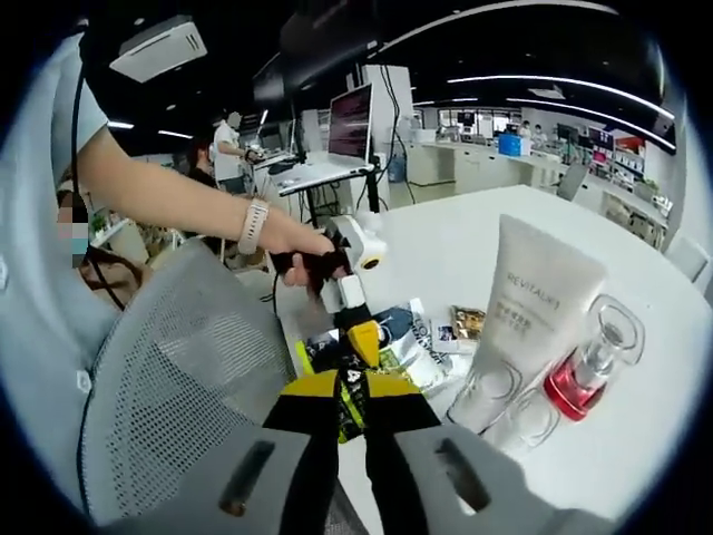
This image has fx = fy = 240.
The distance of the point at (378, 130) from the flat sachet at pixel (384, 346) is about 416 cm.
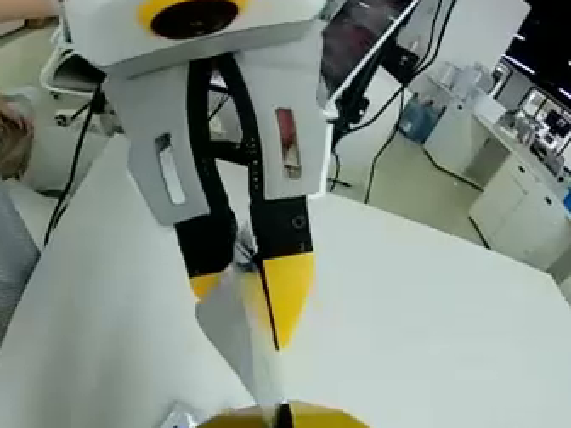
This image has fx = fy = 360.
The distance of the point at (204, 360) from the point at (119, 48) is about 28 cm.
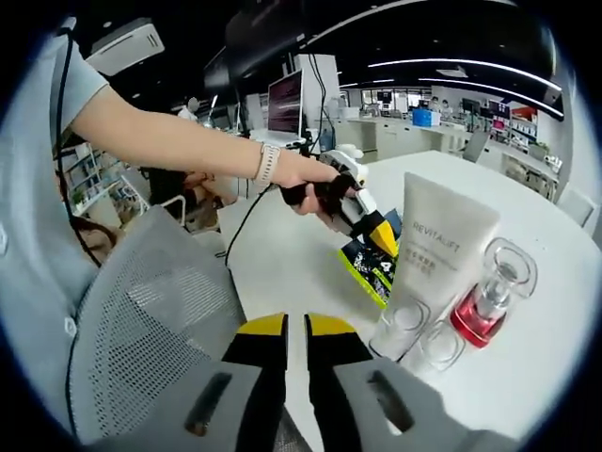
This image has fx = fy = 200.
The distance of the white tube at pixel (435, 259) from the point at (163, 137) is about 29 cm.
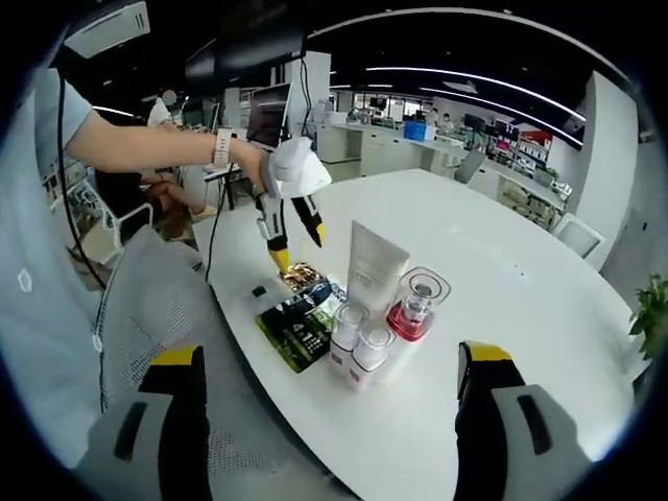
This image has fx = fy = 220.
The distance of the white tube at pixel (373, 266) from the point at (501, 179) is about 239 cm.
